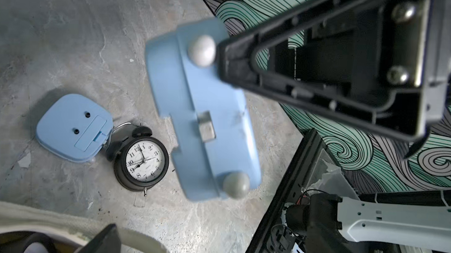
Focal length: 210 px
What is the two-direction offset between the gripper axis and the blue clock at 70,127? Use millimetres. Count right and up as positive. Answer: [-223, -81]
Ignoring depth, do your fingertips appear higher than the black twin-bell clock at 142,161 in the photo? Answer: no
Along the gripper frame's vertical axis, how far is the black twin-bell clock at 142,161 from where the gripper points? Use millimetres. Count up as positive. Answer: -156
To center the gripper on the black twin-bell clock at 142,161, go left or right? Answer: left
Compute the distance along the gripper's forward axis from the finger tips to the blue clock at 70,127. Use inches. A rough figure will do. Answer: 9
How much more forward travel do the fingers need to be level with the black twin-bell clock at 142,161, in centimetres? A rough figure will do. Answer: 23
